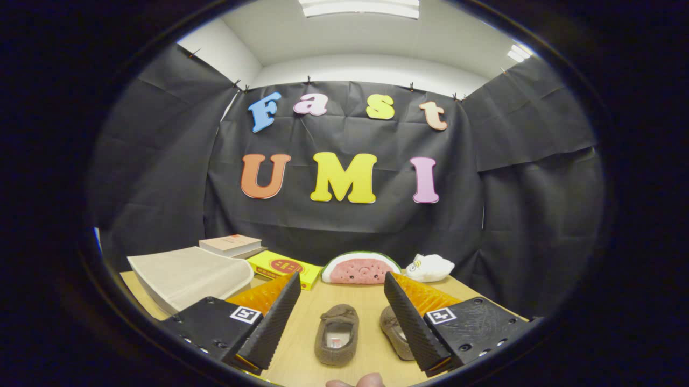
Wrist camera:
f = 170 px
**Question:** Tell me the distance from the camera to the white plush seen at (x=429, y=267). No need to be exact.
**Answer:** Approx. 545 millimeters

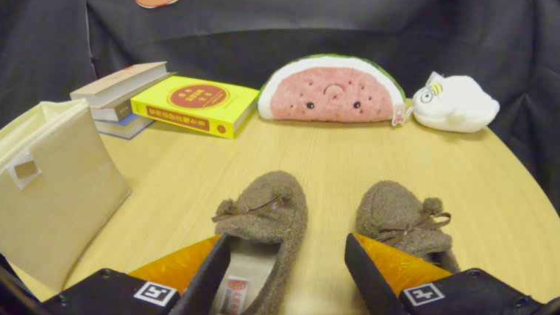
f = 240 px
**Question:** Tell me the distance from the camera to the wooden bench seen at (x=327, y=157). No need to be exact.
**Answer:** Approx. 389 millimeters

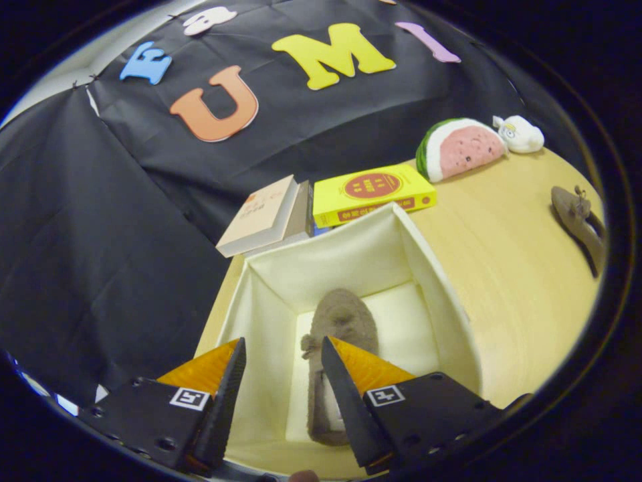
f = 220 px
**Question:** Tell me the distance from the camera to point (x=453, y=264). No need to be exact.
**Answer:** Approx. 307 millimeters

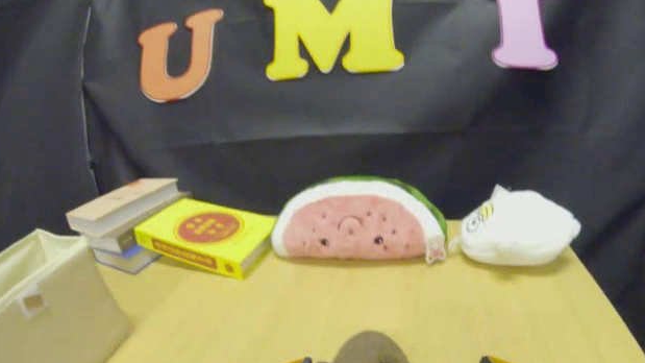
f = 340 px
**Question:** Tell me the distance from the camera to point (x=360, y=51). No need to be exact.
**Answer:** Approx. 778 millimeters

